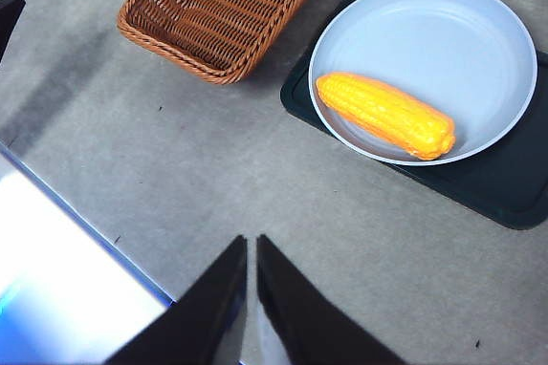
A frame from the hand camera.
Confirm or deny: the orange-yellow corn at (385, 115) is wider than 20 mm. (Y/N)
Y.
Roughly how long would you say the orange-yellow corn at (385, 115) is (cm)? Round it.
14 cm.
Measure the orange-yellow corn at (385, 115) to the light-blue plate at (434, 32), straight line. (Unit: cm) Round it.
13 cm.
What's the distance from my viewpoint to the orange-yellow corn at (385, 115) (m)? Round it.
0.38 m.
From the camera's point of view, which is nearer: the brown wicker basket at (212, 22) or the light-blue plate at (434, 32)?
The light-blue plate.
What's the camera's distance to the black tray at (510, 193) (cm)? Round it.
36 cm.
